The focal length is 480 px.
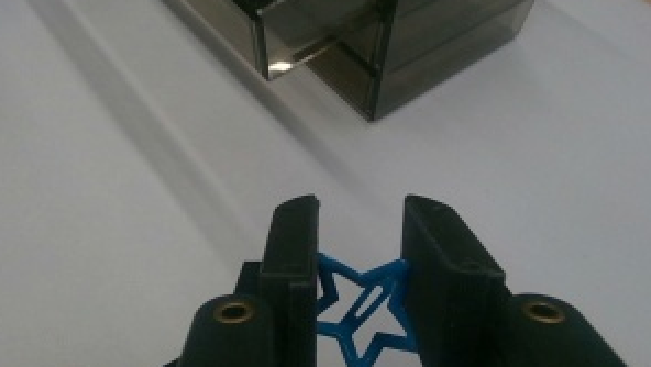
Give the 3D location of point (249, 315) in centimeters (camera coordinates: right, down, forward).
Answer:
(-1.1, 1.9, 6.7)

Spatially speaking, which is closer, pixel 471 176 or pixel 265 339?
pixel 265 339

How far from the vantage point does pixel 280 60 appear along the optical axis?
0.627 feet

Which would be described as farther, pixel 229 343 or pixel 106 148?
pixel 106 148

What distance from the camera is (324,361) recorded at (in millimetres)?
199

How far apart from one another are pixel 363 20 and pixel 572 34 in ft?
0.64

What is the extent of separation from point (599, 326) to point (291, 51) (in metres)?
0.18

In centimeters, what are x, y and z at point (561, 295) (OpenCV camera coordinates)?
(11.0, 5.2, 22.3)

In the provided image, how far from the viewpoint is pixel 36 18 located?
0.31 meters

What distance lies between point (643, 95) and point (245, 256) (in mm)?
267

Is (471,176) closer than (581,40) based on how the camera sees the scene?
Yes

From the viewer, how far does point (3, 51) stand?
290 mm

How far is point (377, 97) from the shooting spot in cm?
26.1

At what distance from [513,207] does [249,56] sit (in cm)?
15.4

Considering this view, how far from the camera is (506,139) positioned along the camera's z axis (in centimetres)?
27.7

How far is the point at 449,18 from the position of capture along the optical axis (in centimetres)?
25.4

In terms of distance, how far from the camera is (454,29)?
265 millimetres

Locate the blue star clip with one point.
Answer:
[361, 313]
